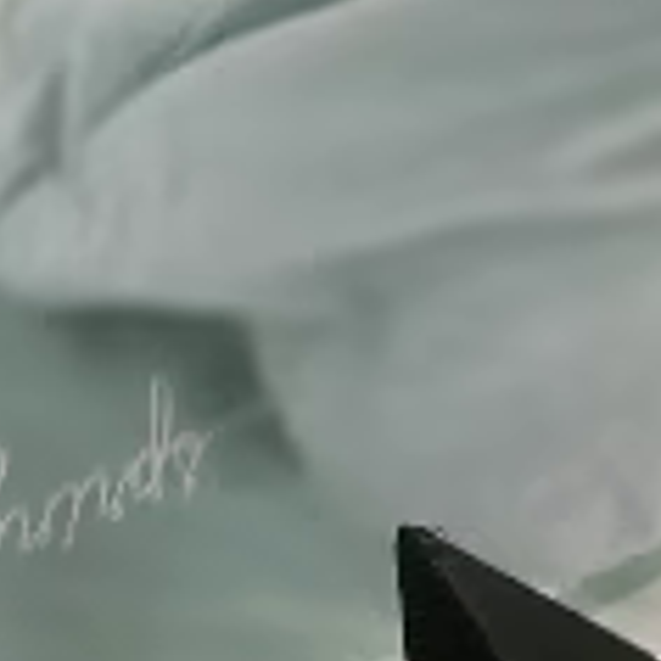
How much is the distance from the point at (277, 193) to the point at (182, 579) in mm? Answer: approx. 142 mm
How much is the distance from the point at (350, 635) to the point at (294, 126) in mm? Answer: approx. 188 mm
How much is the distance from the point at (120, 254) to the point at (590, 574) in mm? Answer: approx. 229 mm
Could you estimate how far the point at (182, 579) is from the camera in mm? Answer: approx. 468 mm
Estimate depth: the point at (316, 618). (in mm) Answer: approx. 491 mm
